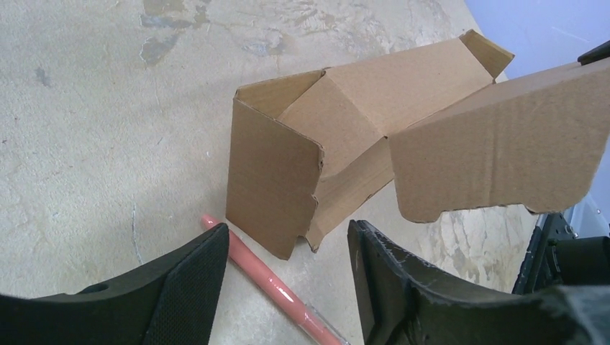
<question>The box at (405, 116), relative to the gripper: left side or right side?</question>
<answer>right</answer>
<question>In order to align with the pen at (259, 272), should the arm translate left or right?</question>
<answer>left</answer>
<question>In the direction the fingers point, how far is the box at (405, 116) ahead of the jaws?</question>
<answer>about 5 cm</answer>
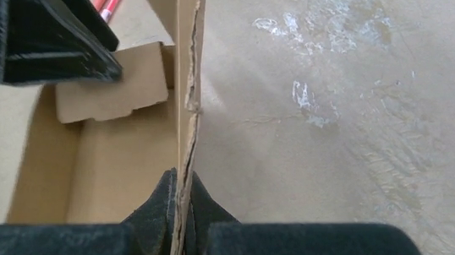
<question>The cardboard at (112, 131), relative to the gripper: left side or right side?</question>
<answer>left</answer>
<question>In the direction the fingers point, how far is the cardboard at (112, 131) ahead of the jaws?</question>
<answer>about 13 cm</answer>
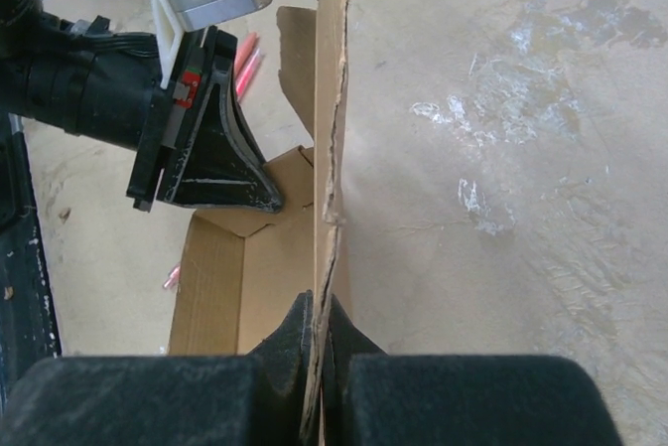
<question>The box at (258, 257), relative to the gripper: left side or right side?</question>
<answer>left</answer>
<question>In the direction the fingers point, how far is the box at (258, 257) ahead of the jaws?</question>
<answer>about 14 cm</answer>
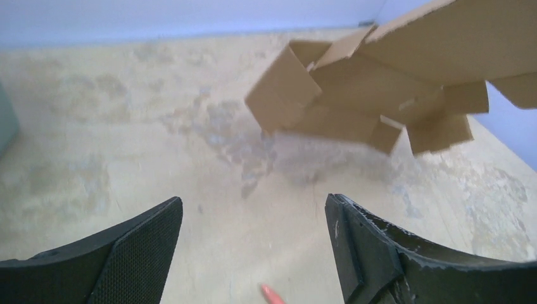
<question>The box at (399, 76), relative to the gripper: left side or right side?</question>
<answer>right</answer>
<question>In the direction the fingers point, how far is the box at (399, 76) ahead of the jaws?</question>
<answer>about 16 cm</answer>
